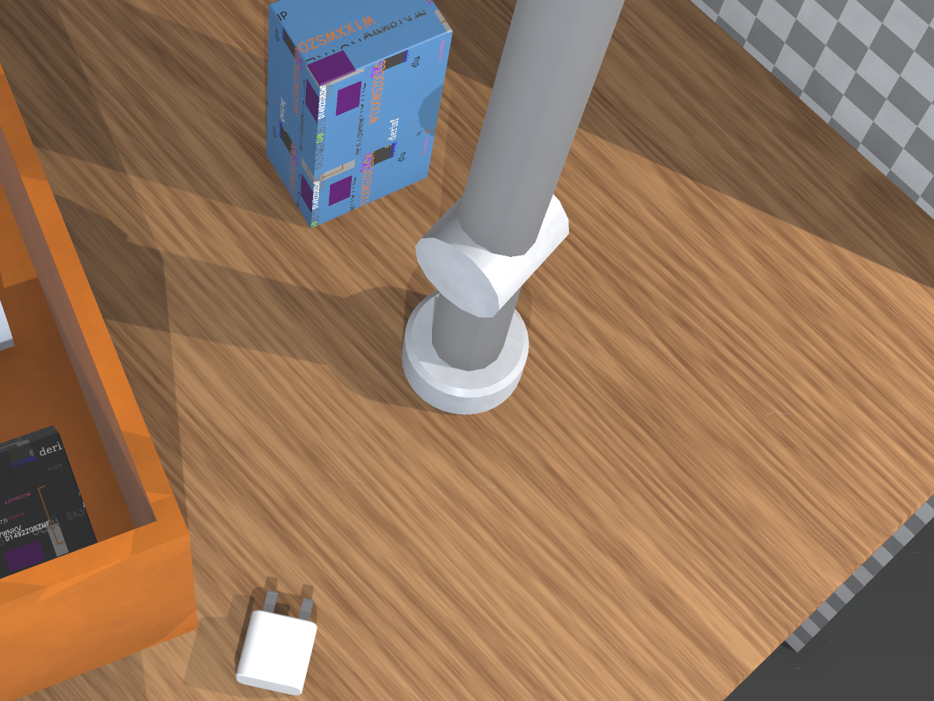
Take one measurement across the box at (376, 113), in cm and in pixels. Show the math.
Actual size: about 11.2 cm
Opposite edges: (267, 112), (437, 115)
Apparent size = sqrt((437 - 267)^2 + (115 - 112)^2) = 170 px
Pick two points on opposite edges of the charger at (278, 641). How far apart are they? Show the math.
Actual size: about 4.0 cm
Opposite edges: (246, 634), (311, 649)
Apparent size = sqrt((311 - 246)^2 + (649 - 634)^2) = 67 px
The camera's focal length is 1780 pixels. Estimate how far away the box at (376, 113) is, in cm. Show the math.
Depth = focal length * actual size / apparent size = 1780 * 11.2 / 170 = 117.3 cm
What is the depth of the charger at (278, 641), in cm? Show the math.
Depth = focal length * actual size / apparent size = 1780 * 4.0 / 67 = 106.3 cm
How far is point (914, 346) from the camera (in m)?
1.210
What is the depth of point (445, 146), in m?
1.238
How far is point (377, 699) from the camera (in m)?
1.066
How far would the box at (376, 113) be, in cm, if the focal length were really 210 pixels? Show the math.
Depth = focal length * actual size / apparent size = 210 * 11.2 / 170 = 13.8 cm
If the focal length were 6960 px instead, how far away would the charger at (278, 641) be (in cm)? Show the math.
Depth = focal length * actual size / apparent size = 6960 * 4.0 / 67 = 415.5 cm
